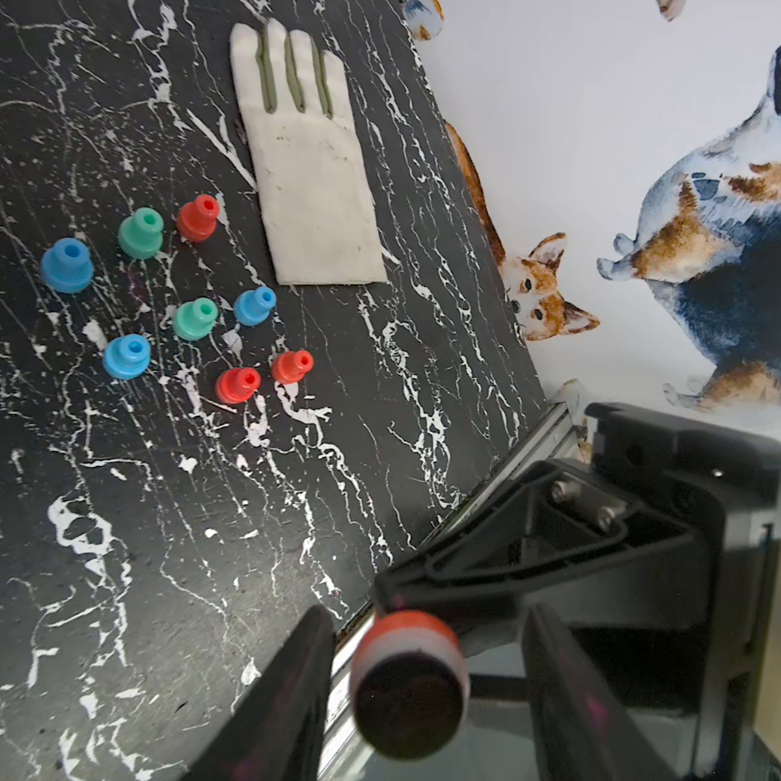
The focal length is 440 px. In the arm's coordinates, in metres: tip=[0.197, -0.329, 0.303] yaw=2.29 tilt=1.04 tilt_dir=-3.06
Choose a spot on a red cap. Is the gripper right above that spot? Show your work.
Red cap: at (196, 218)
Where the gripper would land: (419, 625)
Error right in the picture: about 0.001 m
Error up in the picture: about 0.228 m
Picture right, in the arm's axes = (cos(yaw), sin(yaw)) = (cos(2.29), sin(2.29)) = (-0.659, 0.752)
Picture up, in the arm's axes = (-sin(yaw), cos(yaw)) = (-0.752, -0.659)
Move = error right * picture right + error up * picture up = 0.001 * (-0.659, 0.752) + 0.228 * (-0.752, -0.659) = (-0.172, -0.150) m
Goal = tip + move = (0.197, -0.329) + (-0.172, -0.150) = (0.025, -0.479) m
Distance to move = sqrt((-0.172)^2 + (-0.150)^2) = 0.228 m
Lined up (within 0.02 m)? 0.228 >= 0.02, so no
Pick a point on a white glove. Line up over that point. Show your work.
White glove: at (318, 215)
Where the gripper would land: (419, 625)
Error right in the picture: about 0.109 m (as if seen from straight overhead; perspective puts the point's pixel left of the landing spot)
Error up in the picture: about 0.295 m
Picture right, in the arm's axes = (cos(yaw), sin(yaw)) = (cos(2.29), sin(2.29)) = (-0.659, 0.752)
Picture up, in the arm's axes = (-sin(yaw), cos(yaw)) = (-0.752, -0.659)
Move = error right * picture right + error up * picture up = 0.109 * (-0.659, 0.752) + 0.295 * (-0.752, -0.659) = (-0.294, -0.112) m
Goal = tip + move = (0.197, -0.329) + (-0.294, -0.112) = (-0.097, -0.441) m
Distance to move = sqrt((-0.294)^2 + (-0.112)^2) = 0.315 m
Lined up already (within 0.02 m)? 0.315 >= 0.02, so no
